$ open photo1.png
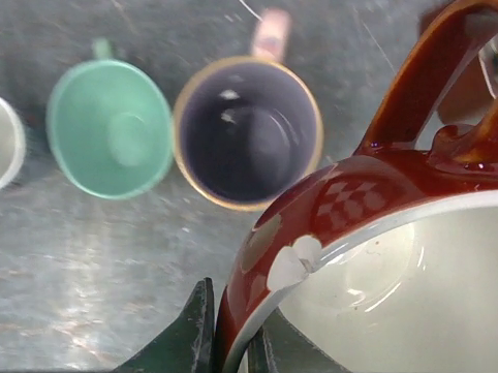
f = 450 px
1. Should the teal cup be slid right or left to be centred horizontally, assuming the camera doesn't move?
right
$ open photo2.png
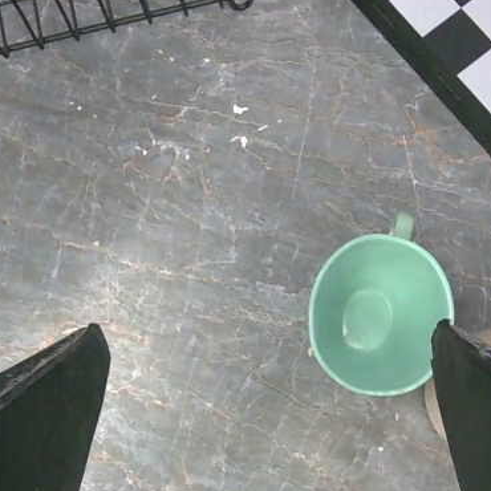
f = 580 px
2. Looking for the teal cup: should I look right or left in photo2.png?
right
